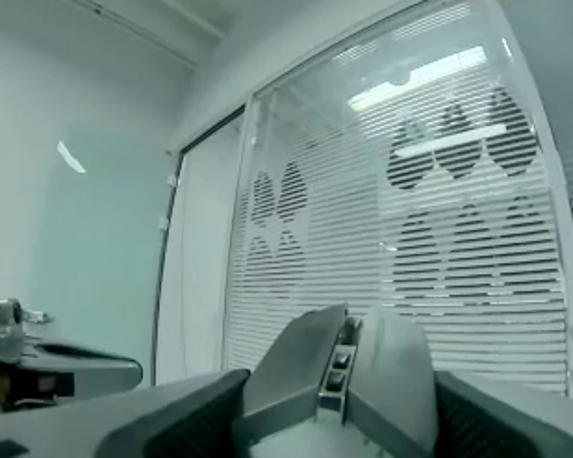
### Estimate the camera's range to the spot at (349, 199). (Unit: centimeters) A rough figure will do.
Approximately 93 centimeters.

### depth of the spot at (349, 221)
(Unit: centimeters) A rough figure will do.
91 centimeters, roughly.

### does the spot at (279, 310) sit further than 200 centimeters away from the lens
Nope

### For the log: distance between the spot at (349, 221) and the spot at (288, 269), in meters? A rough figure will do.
That's roughly 0.31 meters.

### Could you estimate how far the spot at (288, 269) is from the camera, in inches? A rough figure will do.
Looks like 42 inches.

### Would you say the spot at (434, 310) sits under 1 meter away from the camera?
Yep

